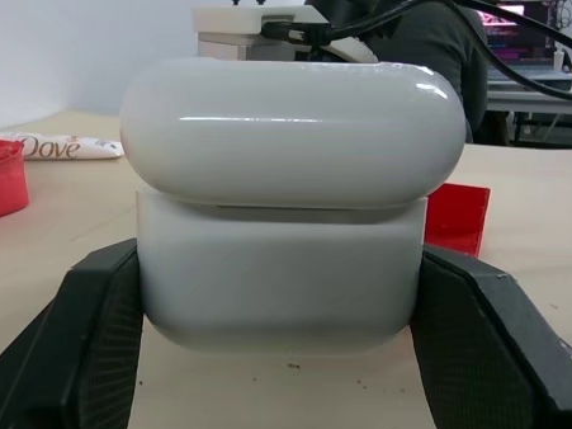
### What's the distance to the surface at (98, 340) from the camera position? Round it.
about 6 cm

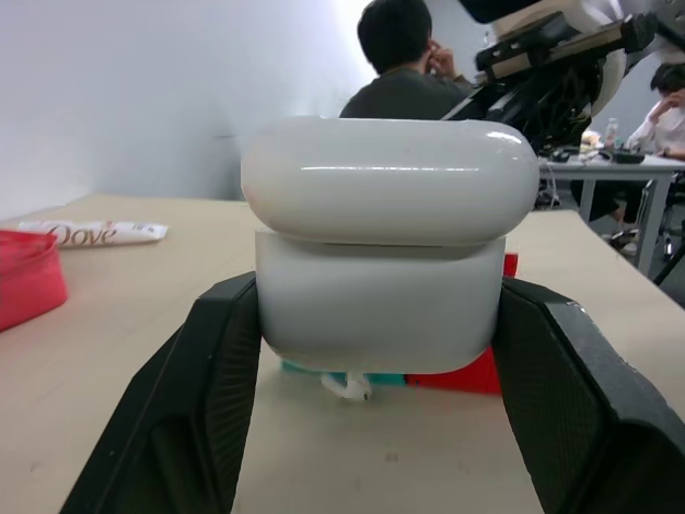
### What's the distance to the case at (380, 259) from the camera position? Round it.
about 8 cm

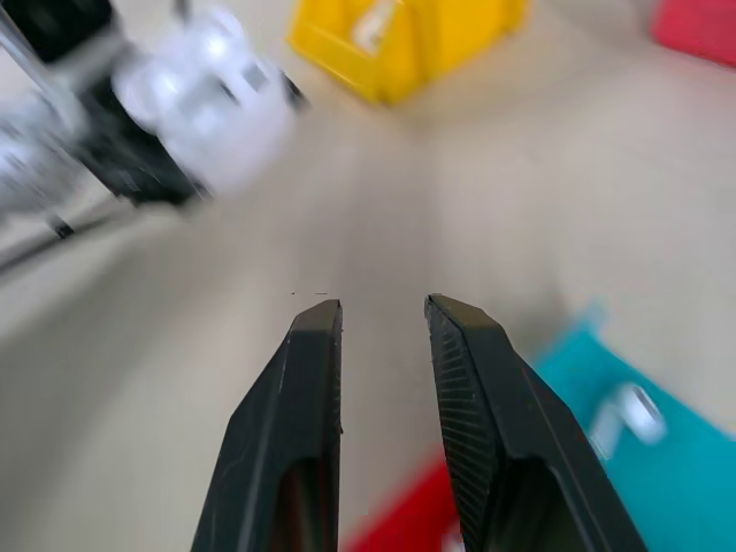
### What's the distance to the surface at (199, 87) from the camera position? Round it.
about 16 cm

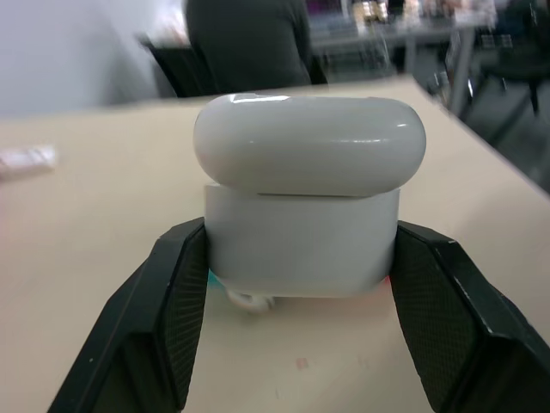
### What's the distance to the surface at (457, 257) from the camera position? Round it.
about 7 cm

